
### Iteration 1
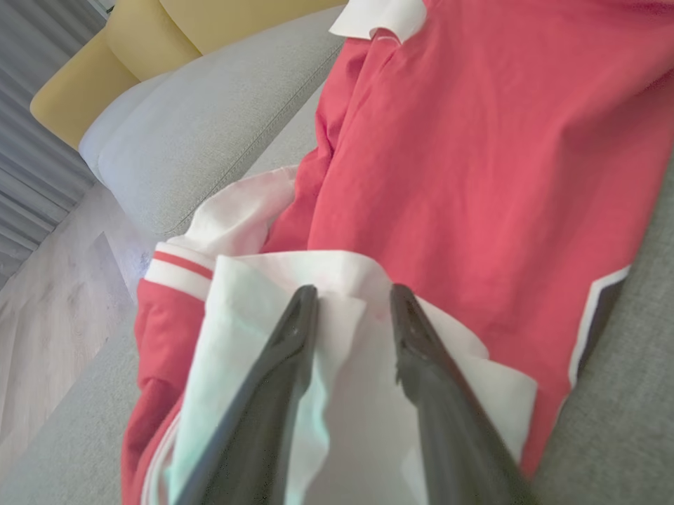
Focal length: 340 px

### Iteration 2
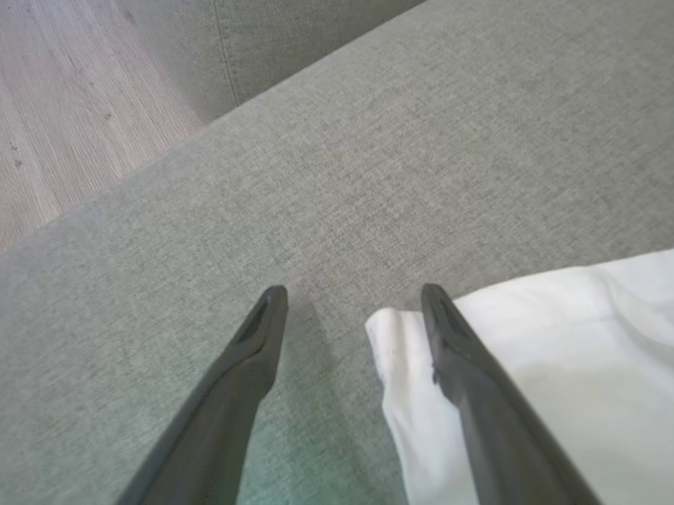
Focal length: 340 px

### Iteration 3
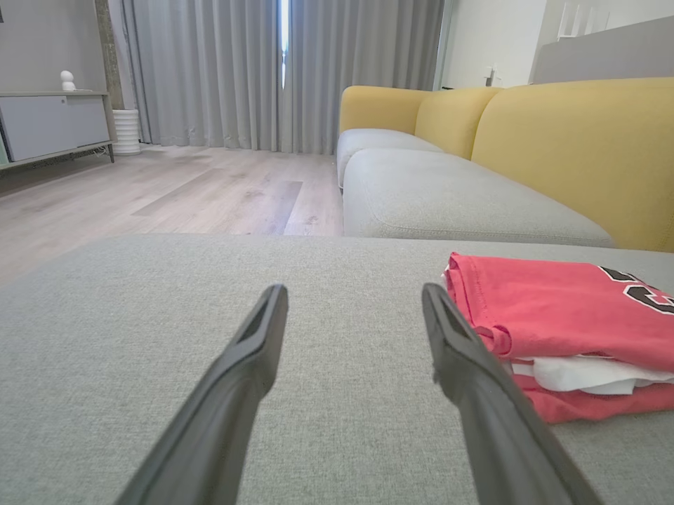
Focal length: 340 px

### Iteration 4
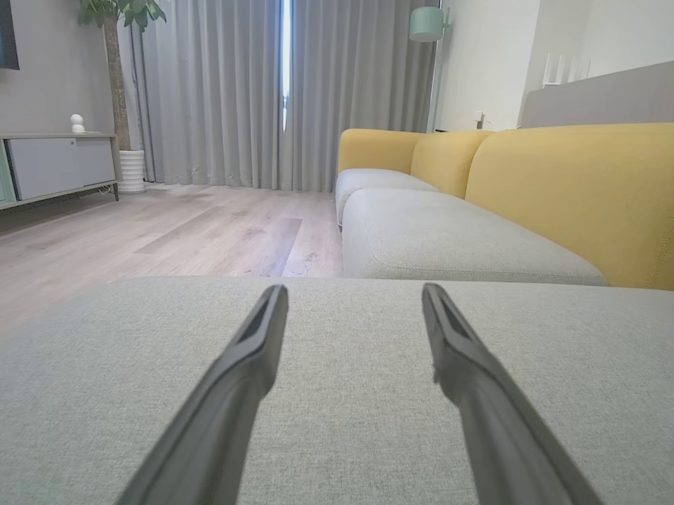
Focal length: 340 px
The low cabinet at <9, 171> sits 175.4 cm from the camera.
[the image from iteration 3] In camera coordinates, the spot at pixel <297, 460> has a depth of 18.0 cm.
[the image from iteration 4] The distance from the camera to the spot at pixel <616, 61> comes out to 145.9 cm.
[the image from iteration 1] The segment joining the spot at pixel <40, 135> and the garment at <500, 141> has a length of 358.6 cm.
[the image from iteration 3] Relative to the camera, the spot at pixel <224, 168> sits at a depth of 271.2 cm.
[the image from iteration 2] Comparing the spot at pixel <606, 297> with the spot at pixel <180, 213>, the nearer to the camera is the spot at pixel <606, 297>.
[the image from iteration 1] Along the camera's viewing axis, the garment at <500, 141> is 13.8 cm out.
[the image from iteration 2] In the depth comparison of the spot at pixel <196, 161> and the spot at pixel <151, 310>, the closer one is the spot at pixel <151, 310>.
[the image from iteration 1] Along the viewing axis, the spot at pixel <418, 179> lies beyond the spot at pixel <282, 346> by 6.1 cm.
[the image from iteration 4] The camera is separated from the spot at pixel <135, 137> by 348.7 cm.
